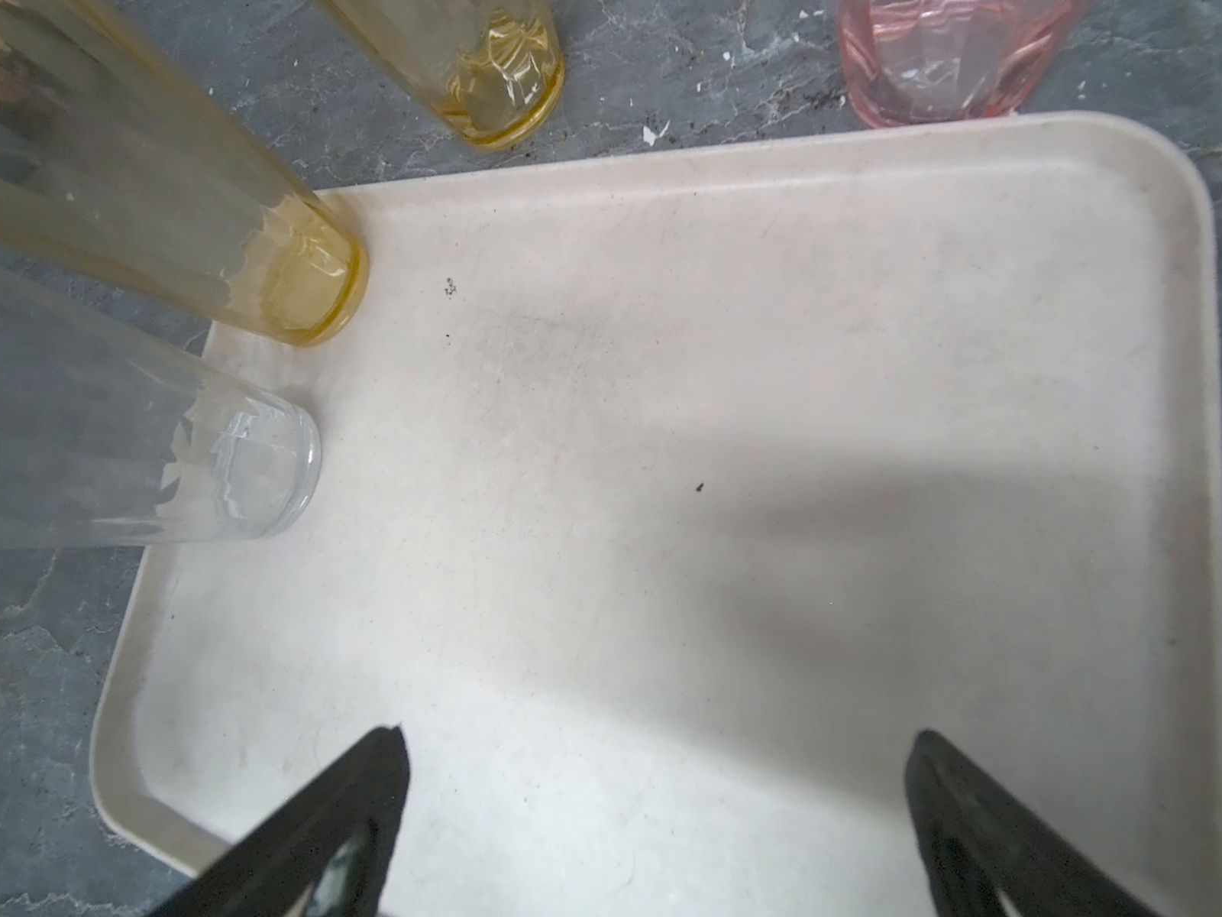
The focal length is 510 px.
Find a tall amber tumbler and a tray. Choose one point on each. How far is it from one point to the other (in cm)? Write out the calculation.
Tall amber tumbler: at (109, 173), depth ~ 15.7 cm
Tray: at (771, 425), depth ~ 16.9 cm
Difference across the image ~ 21.7 cm
Depth difference = 16.9 - 15.7 = 1.2 cm
Total distance = sqrt(difference across the image**2 + depth difference**2) = sqrt(21.7**2 + 1.2**2) = 21.7 cm
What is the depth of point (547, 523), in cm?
18.7
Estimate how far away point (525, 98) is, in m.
0.220
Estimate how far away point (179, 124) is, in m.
0.170
